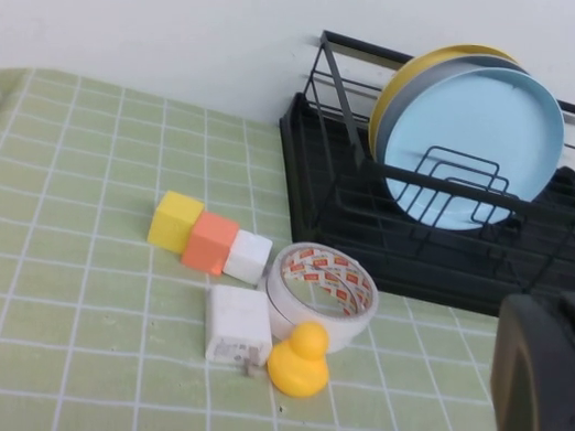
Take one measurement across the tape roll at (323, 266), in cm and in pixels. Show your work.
Physical size ≈ 9.6 cm
Edges: (262, 280), (375, 313)
Size in pixels = √((375 − 262)² + (313 − 280)²) = 118 px
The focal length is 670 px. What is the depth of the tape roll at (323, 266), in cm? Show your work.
Distance from the camera = focal length × physical size ÷ size in pixels = 670 × 9.6 ÷ 118 = 54.5 cm
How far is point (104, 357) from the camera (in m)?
0.461
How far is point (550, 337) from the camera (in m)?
0.094
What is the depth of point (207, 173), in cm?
69.1
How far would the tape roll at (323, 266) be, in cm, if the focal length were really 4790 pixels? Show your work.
Distance from the camera = focal length × physical size ÷ size in pixels = 4790 × 9.6 ÷ 118 = 389.7 cm
